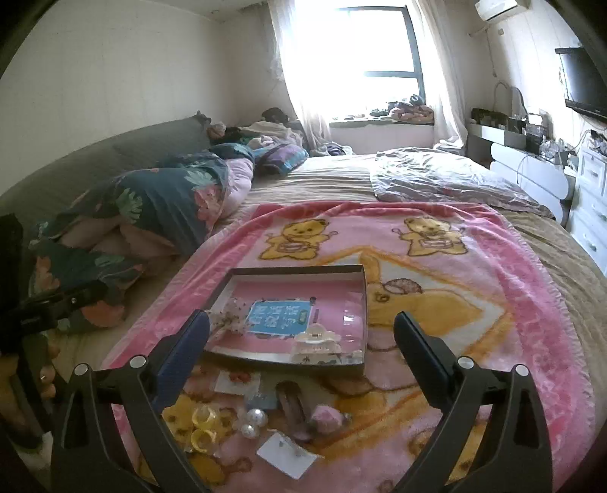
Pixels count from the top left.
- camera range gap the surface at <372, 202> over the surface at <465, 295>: 40.0 centimeters
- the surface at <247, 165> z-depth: 116.4 centimeters
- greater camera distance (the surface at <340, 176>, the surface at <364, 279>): the surface at <340, 176>
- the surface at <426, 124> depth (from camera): 222.1 centimeters
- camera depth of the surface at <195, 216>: 63.6 centimeters
